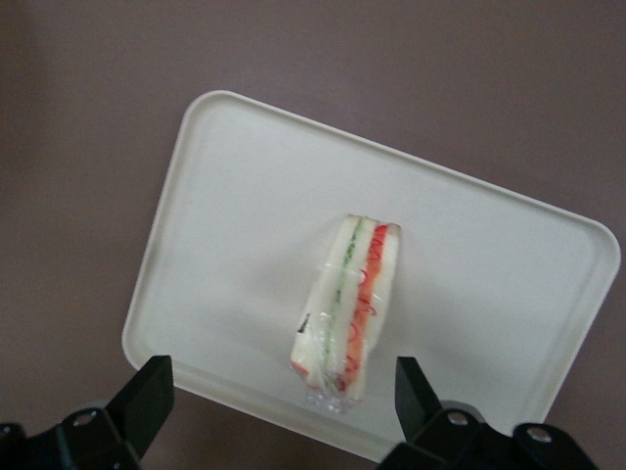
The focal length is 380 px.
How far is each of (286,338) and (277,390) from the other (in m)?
0.05

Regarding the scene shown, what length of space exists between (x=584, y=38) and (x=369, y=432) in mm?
376

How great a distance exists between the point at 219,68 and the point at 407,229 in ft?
0.69

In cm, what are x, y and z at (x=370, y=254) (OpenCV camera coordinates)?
(4.2, 1.1, 29.3)

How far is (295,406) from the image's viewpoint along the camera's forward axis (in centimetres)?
35.1

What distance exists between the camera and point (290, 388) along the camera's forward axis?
349 mm

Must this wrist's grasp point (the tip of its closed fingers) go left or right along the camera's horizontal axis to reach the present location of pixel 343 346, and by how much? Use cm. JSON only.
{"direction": "right", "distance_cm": 3.2}

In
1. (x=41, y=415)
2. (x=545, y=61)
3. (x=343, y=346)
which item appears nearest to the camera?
(x=343, y=346)

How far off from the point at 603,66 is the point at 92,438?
39.5cm

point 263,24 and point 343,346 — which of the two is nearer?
point 343,346

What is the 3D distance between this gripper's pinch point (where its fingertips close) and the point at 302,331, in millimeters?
123

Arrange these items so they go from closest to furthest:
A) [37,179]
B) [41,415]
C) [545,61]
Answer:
[545,61], [37,179], [41,415]

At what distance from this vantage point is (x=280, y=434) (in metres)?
0.36

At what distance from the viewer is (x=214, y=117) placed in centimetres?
32.3

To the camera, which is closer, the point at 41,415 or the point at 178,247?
the point at 178,247

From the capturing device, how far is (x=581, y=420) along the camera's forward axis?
33.4 cm

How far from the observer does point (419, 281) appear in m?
0.33

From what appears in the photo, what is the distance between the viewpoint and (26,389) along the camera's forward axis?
0.37 metres

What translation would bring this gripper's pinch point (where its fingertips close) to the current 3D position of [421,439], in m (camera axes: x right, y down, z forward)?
(0.039, -0.002, -0.068)

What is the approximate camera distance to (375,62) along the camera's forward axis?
0.31 m

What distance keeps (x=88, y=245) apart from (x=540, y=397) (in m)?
0.43

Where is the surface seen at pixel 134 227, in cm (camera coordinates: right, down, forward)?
(-16.4, -1.1, 34.2)

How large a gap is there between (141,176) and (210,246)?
0.286ft

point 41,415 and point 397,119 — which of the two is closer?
point 397,119

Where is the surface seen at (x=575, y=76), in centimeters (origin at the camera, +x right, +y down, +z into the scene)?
(20.7, -13.0, 30.0)

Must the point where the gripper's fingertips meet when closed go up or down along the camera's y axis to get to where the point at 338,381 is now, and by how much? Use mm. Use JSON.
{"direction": "down", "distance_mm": 50}

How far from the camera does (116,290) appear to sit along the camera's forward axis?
0.35m
